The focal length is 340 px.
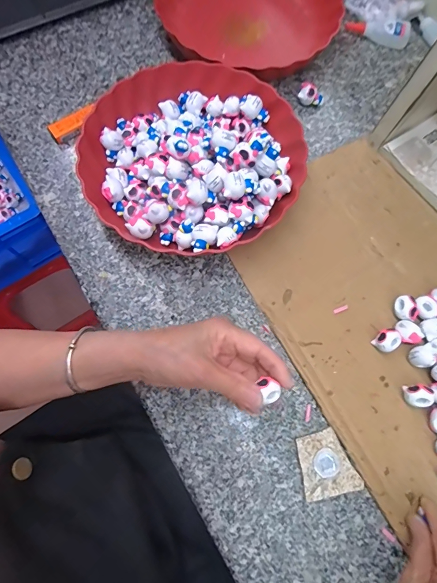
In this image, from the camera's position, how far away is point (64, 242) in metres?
0.391

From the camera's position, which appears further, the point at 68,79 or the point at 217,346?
the point at 68,79

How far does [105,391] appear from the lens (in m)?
0.427

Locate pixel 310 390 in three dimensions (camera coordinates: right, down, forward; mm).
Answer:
(94, 101, 354)

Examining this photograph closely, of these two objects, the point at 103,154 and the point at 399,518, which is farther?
the point at 103,154

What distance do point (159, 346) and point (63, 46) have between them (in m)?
0.451

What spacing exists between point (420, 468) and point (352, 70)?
1.668 ft

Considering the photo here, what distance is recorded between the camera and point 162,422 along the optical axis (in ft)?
1.125

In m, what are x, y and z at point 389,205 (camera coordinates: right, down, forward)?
(0.208, -0.105, 0.421)

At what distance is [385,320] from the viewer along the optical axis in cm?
37.5

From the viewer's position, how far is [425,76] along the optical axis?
344 mm

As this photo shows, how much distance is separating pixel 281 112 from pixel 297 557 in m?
0.462

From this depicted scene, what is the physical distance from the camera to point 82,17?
48.4cm

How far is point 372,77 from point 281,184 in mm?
264

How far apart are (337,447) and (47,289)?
0.652 metres

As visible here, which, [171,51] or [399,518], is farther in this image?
[171,51]

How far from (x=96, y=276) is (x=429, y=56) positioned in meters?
0.402

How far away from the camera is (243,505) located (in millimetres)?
326

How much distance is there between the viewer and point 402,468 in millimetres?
335

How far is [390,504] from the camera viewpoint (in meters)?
0.325

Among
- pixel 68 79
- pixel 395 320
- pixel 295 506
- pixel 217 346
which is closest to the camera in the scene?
pixel 217 346

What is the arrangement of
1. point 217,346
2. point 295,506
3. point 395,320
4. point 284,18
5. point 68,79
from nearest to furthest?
1. point 217,346
2. point 295,506
3. point 395,320
4. point 68,79
5. point 284,18

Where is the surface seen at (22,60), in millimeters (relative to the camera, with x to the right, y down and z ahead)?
(-261, -307, 459)
